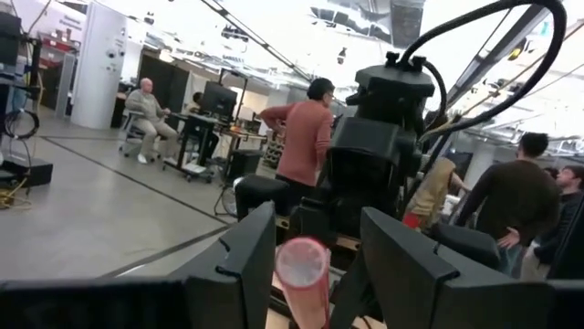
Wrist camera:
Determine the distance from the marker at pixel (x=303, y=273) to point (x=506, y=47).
around 295cm
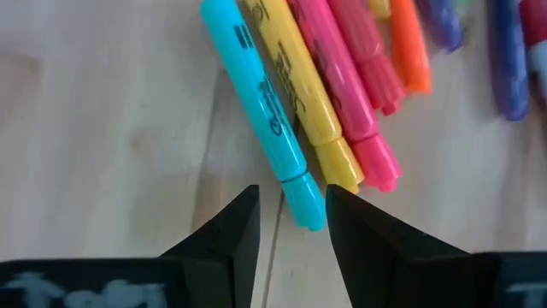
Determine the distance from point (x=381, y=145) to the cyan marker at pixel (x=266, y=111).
around 6cm
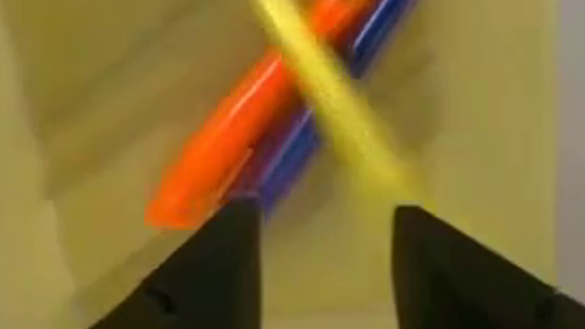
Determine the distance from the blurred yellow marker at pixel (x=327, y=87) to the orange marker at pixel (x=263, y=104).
around 2cm
